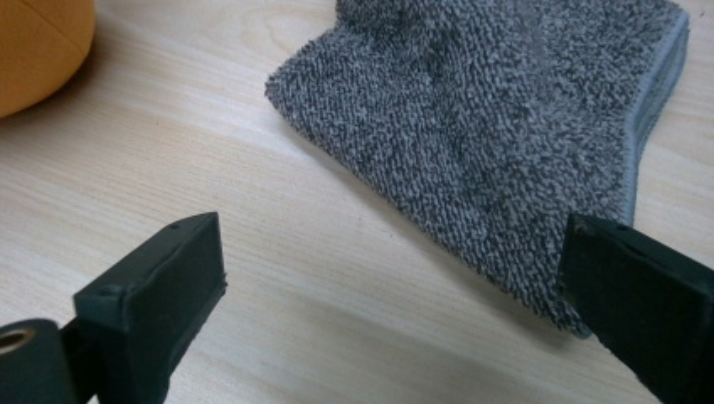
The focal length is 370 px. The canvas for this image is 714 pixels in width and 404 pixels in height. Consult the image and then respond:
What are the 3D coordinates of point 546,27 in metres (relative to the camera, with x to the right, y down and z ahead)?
(0.079, -0.072, 0.151)

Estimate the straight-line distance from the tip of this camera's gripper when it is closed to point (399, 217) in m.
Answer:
0.030

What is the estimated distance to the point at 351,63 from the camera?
14.9 centimetres

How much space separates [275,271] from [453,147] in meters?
0.080

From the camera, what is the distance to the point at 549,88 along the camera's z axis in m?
0.128

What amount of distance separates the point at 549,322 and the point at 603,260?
2.39 inches

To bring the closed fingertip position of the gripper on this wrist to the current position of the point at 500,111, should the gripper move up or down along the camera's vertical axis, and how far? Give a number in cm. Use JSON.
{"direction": "up", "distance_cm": 3.6}

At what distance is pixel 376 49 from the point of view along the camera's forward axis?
0.505ft

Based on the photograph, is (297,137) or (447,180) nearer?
(447,180)

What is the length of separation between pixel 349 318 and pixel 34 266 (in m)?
0.126

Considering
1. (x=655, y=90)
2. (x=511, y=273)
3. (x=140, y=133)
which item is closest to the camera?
(x=511, y=273)

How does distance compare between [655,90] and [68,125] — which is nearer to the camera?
[655,90]

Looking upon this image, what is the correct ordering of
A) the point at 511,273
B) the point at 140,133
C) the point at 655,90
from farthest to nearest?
the point at 140,133 → the point at 655,90 → the point at 511,273

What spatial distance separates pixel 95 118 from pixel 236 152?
0.241 ft

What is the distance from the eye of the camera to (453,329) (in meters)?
0.125

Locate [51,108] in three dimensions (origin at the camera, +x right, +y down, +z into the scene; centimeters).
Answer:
(-14.5, -4.4, 17.3)

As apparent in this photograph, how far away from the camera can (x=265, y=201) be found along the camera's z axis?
0.148 m

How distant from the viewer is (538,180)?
113 millimetres

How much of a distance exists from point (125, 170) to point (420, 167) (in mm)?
125

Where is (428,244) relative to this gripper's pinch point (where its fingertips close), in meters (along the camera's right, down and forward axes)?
(0.018, 0.010, 0.024)

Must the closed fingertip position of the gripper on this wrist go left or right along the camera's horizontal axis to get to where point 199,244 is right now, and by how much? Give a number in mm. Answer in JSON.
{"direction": "left", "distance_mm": 41}

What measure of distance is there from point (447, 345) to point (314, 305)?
48 millimetres

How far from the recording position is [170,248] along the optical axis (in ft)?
0.228

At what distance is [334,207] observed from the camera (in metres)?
0.145

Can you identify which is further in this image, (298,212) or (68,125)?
(68,125)

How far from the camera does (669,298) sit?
60mm

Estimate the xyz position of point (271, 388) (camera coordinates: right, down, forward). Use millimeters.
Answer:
(-28, 62, 121)
